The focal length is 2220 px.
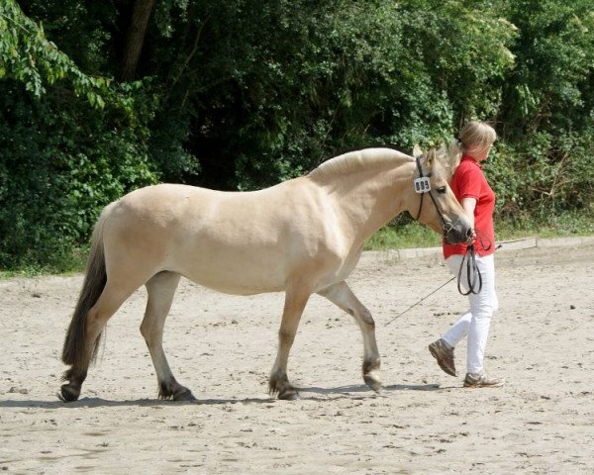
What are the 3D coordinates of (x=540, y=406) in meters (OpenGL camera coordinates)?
(1.67, -1.16, -15.21)

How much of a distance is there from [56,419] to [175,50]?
20312 mm

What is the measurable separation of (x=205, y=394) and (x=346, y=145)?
21187 mm

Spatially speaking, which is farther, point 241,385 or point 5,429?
point 241,385

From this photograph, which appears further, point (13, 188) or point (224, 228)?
point (13, 188)

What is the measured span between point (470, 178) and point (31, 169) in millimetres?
14835

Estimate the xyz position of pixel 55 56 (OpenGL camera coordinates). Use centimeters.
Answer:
(-282, 211, -2589)

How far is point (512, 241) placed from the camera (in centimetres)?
3761

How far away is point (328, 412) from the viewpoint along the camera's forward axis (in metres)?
15.3

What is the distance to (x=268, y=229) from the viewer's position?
54.3ft

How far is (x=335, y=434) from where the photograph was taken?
13.8 meters

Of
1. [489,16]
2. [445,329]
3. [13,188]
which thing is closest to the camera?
[445,329]

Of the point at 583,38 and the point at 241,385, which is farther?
the point at 583,38

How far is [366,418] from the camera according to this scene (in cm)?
1484

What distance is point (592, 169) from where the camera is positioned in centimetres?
4363

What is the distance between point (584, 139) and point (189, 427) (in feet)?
99.8

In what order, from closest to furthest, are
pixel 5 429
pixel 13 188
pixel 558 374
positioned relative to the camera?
1. pixel 5 429
2. pixel 558 374
3. pixel 13 188

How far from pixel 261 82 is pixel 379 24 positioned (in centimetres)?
221

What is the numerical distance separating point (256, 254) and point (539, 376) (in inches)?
105

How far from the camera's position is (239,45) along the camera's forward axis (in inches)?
1377

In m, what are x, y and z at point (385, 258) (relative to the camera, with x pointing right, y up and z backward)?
(1.35, -0.32, -33.74)

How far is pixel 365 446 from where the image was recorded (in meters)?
13.1

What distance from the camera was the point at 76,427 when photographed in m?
14.6
